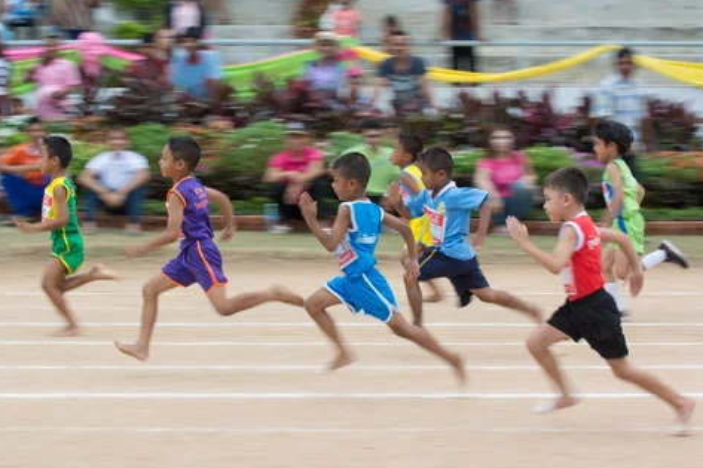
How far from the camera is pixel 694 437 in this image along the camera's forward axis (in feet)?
24.9

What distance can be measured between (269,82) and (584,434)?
33.3 feet

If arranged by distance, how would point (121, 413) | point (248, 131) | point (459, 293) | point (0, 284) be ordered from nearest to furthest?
point (121, 413), point (459, 293), point (0, 284), point (248, 131)

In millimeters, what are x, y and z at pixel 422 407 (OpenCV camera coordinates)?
(431, 1051, 8219)

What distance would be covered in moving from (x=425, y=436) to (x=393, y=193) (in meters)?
2.82

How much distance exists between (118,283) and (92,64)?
4866mm

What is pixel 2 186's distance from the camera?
15020 mm

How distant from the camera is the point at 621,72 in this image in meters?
14.7

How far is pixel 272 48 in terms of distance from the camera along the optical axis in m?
17.6

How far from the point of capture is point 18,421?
7775mm

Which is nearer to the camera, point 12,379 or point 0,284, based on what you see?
point 12,379

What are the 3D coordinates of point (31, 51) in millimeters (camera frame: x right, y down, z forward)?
(-3953, -2262, 16737)

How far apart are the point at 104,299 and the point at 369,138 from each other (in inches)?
139

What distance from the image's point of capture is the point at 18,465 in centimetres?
687

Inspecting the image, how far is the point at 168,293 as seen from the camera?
1246cm

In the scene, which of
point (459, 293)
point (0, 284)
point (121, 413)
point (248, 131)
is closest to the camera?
point (121, 413)

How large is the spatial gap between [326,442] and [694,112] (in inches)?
457

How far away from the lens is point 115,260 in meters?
13.8

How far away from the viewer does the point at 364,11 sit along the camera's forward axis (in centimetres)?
2093

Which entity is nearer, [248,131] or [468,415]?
[468,415]

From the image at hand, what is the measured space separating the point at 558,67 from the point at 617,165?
7.93 m

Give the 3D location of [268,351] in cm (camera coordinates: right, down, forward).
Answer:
(-61, 86, 993)

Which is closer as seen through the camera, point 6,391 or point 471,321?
point 6,391
